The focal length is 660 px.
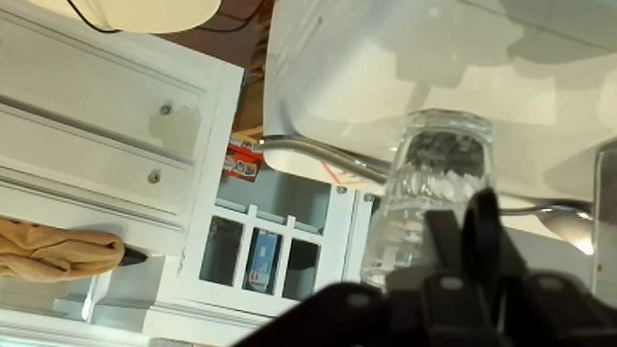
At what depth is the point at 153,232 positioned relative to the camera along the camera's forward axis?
1653mm

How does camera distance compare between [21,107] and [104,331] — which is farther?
[104,331]

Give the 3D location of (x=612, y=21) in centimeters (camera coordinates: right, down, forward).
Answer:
(7.9, -4.0, 16.9)

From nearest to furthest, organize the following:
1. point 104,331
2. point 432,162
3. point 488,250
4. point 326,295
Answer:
1. point 326,295
2. point 488,250
3. point 432,162
4. point 104,331

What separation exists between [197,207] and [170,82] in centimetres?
33.1

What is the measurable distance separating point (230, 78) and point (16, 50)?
0.54 m

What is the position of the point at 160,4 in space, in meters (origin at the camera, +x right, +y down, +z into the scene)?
(-0.127, -0.145, 0.574)

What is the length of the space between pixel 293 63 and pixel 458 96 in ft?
0.32

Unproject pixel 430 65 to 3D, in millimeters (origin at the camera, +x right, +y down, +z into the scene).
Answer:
(39, -34, 210)

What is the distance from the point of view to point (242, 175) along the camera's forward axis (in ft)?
6.41

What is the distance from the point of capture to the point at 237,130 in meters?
0.58

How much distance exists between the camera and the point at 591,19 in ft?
0.55

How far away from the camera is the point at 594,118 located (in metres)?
0.22

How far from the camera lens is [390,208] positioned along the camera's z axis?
0.24 m

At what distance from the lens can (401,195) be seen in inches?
9.33

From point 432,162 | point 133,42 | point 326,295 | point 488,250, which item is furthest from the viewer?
point 133,42

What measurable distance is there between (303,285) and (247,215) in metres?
0.28

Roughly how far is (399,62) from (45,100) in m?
1.46

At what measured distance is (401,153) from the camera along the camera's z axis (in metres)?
0.24

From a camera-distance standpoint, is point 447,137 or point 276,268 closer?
point 447,137

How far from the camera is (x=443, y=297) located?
0.12m

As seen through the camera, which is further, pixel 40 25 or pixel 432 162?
pixel 40 25

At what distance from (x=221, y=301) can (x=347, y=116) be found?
5.176ft
